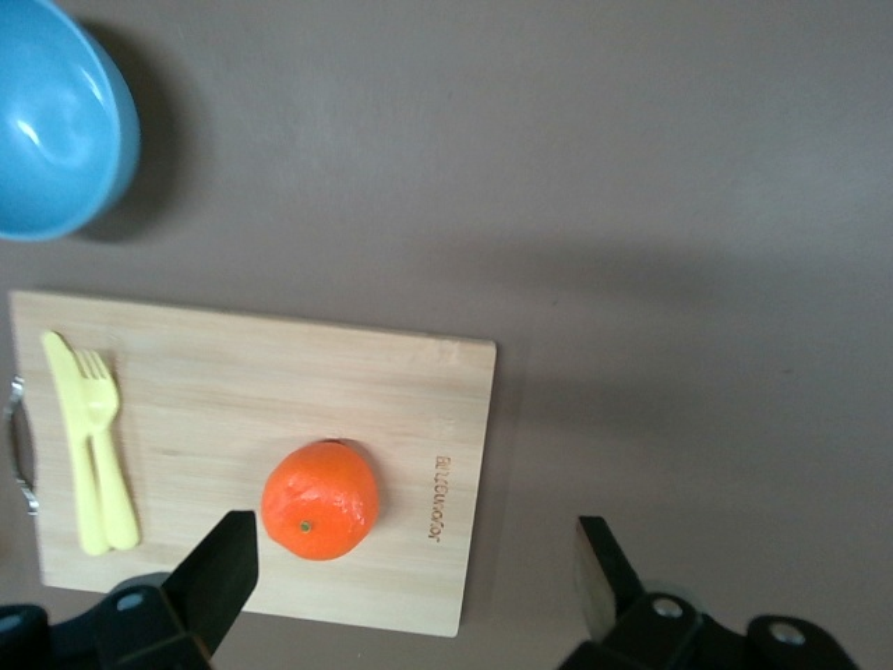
lens-to-wooden cutting board at (225, 391) distance (centimetres): 38
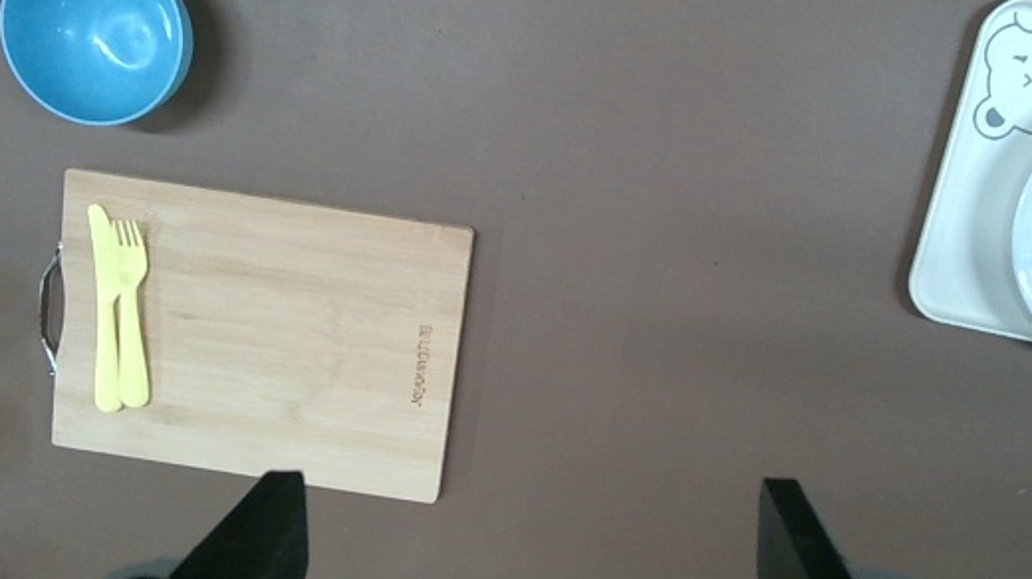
lens-to-wooden cutting board at (304, 322) distance (centimetres): 63
